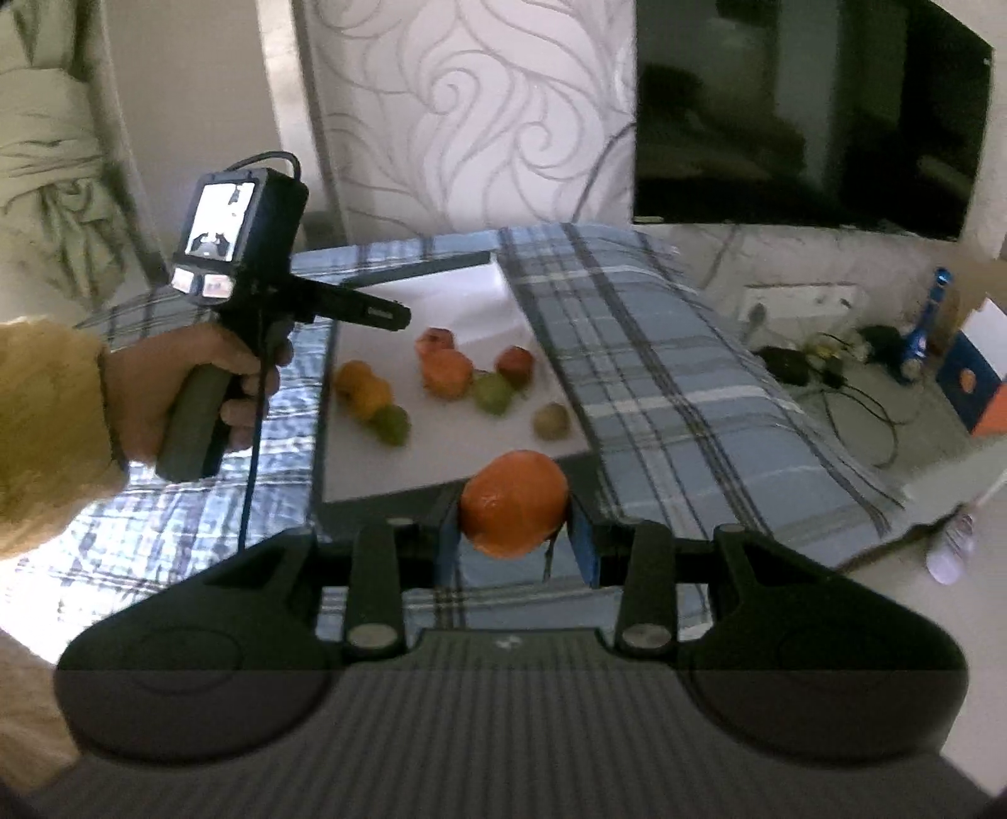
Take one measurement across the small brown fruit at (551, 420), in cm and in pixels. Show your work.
True size ≈ 2.8 cm
Opposite edges: (551, 401), (551, 441)
Apparent size = 441 - 401 = 40 px
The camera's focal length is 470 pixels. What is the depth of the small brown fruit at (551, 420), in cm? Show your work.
Depth = focal length · true size / apparent size = 470 · 2.8 / 40 = 32.9 cm
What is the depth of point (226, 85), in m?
0.48
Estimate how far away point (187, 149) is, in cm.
52.8
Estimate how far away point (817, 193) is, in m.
0.65
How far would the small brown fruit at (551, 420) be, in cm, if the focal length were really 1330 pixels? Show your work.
Depth = focal length · true size / apparent size = 1330 · 2.8 / 40 = 93.1 cm
